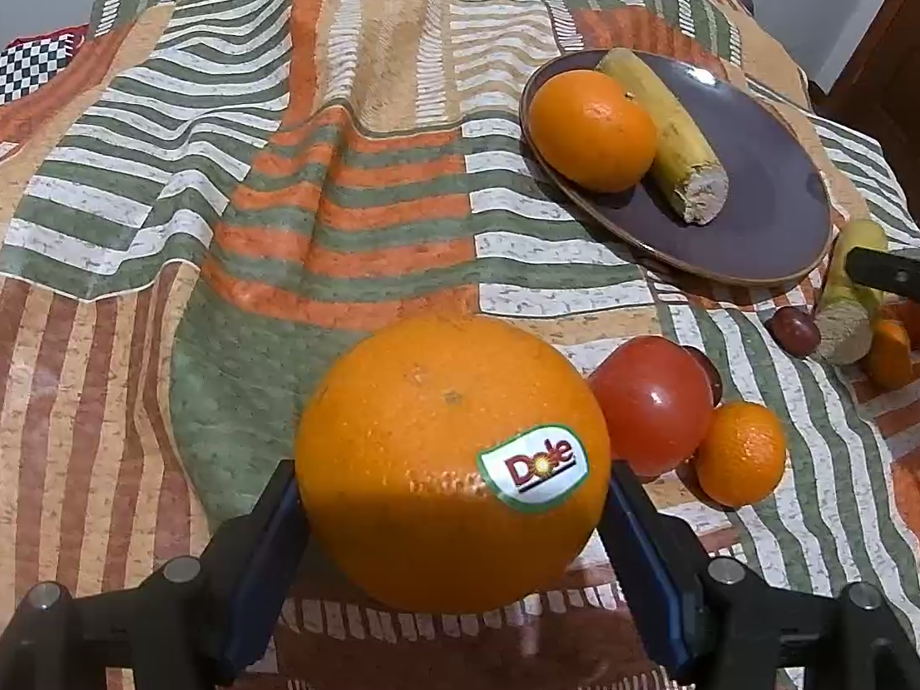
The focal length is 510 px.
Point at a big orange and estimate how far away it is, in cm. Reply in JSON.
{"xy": [453, 462], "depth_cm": 8.5}
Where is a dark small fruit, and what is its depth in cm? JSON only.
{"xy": [793, 330], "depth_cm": 19.6}
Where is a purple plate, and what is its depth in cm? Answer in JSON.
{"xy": [772, 191], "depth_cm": 25.4}
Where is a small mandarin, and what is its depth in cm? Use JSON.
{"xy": [740, 454], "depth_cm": 14.5}
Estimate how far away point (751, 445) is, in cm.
14.5
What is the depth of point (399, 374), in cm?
9.4
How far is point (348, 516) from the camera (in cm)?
8.8
